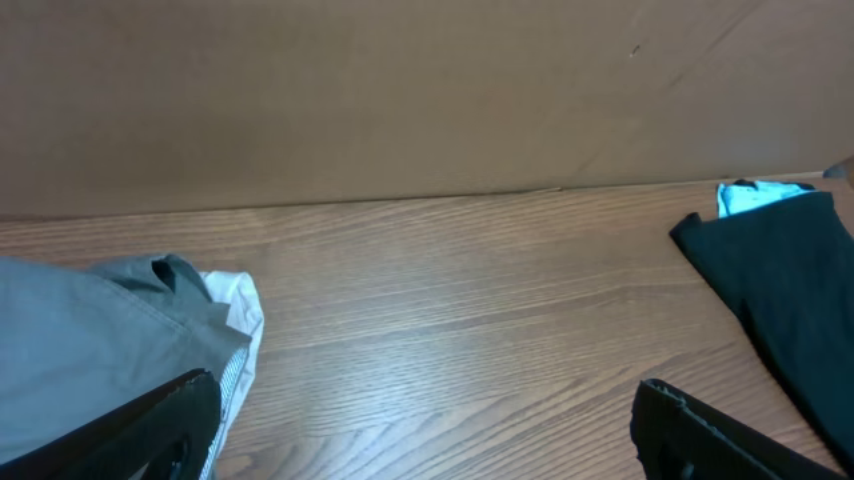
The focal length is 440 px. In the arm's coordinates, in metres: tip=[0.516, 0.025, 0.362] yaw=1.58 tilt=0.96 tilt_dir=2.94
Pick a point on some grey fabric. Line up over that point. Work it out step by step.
Grey fabric: at (116, 326)
Spot straight below the gripper: (312, 445)
Gap right in the picture ≈ -0.159 m
Gap up in the picture ≈ 0.073 m
Picture right, in the arm's axes = (cos(yaw), sin(yaw)) = (cos(1.58), sin(1.58)) = (-0.009, 1.000)
Picture up, in the arm's axes = (-sin(yaw), cos(yaw)) = (-1.000, -0.009)
Move = gap right × picture right + gap up × picture up = -0.159 × (-0.009, 1.000) + 0.073 × (-1.000, -0.009) = (-0.072, -0.160) m
Goal = tip + move = (0.516, 0.025) + (-0.072, -0.160) = (0.444, -0.135) m
Length of the move = √((-0.072)² + (-0.160)²) = 0.175 m
Lined up already (within 0.02 m)? 0.175 ≥ 0.02, so no
